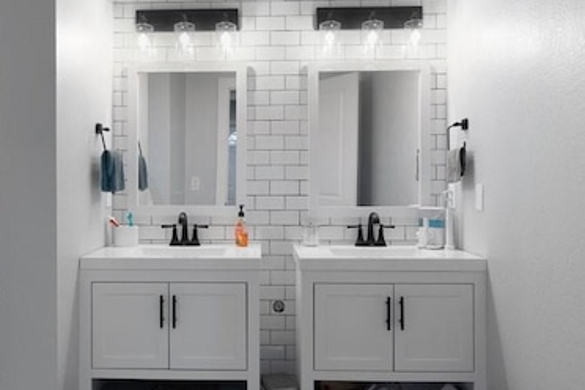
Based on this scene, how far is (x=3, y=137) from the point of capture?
2292 millimetres

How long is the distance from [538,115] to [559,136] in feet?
0.56

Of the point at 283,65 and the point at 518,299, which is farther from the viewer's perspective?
the point at 283,65

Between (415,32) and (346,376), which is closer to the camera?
(346,376)

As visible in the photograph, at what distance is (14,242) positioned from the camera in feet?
7.55

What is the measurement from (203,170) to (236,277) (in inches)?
32.5

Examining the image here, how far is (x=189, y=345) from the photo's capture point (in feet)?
8.75

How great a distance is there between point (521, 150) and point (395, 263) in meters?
0.73

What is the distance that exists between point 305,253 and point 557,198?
1201mm

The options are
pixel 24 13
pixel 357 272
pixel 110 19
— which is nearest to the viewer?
pixel 24 13

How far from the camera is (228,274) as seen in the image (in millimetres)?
2672

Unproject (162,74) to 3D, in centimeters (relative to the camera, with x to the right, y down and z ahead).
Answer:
(-75, -69, 325)

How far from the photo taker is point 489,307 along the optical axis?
8.88 feet

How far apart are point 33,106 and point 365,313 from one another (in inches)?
67.3

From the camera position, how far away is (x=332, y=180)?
3304mm

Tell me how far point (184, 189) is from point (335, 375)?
1302 millimetres

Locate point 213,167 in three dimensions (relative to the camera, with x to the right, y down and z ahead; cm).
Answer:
(-46, -16, 327)

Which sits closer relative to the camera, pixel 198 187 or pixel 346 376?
pixel 346 376

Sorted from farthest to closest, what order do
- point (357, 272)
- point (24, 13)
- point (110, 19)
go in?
point (110, 19) > point (357, 272) > point (24, 13)

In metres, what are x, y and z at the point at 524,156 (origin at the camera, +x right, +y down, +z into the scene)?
(0.87, -0.15, 2.30)

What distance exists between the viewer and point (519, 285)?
7.77 ft

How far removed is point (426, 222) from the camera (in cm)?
316

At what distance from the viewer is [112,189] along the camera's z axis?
2866 millimetres
